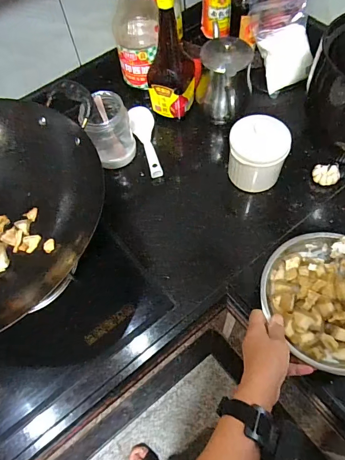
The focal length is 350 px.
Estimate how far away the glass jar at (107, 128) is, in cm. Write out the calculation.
Opposite edges: (98, 91), (119, 168)
True size across the line of sight ~ 16.5 cm
Size in the image = sqrt((119 - 98)**2 + (168 - 91)**2) = 80 px
Distance from the camera = focal length * true size / size in the image = 350 * 16.5 / 80 = 72.2 cm
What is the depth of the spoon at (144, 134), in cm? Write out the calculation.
Opposite edges: (139, 105), (154, 179)
True size across the line of sight ~ 16.2 cm
Size in the image = sqrt((154 - 139)**2 + (179 - 105)**2) = 76 px
Distance from the camera = focal length * true size / size in the image = 350 * 16.2 / 76 = 74.6 cm
